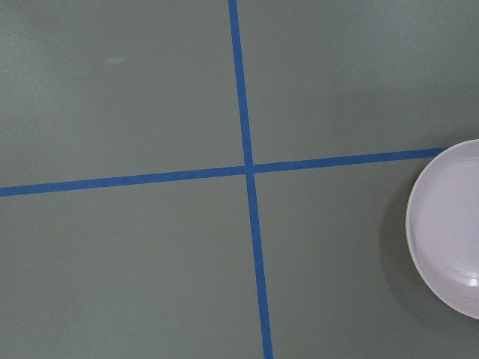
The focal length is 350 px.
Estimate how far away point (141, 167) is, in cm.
39.6
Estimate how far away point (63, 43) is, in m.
0.404
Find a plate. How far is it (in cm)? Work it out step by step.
Location: (443, 205)
Opposite edges: (442, 152), (442, 299)
Apparent size = 299 − 152 = 147 px
True size ≈ 15.9 cm
Distance = focal length × true size / apparent size = 350 × 15.9 / 147 = 37.9 cm
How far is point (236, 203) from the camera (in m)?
0.397
